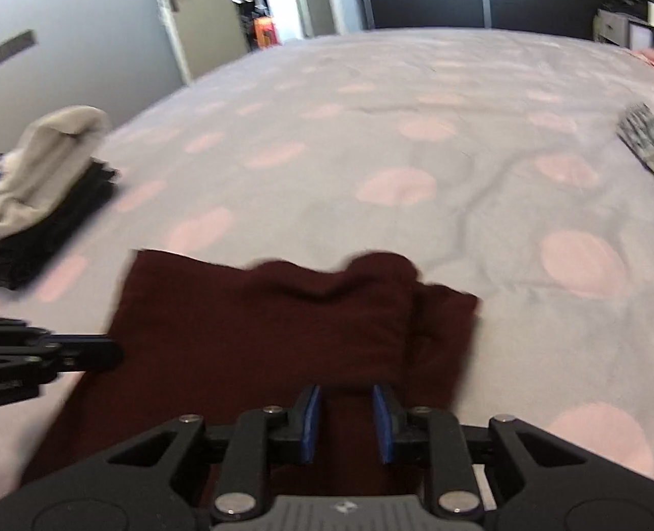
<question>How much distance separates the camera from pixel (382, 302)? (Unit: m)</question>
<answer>About 0.175 meters</answer>
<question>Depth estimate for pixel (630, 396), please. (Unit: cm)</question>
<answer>About 14.9 centimeters</answer>
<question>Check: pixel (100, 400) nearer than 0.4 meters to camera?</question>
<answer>Yes</answer>
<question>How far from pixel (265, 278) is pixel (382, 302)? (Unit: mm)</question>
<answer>About 81 millimeters</answer>
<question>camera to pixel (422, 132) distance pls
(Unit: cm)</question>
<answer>About 42.4 centimeters</answer>
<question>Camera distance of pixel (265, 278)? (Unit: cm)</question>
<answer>About 22.5 centimeters</answer>
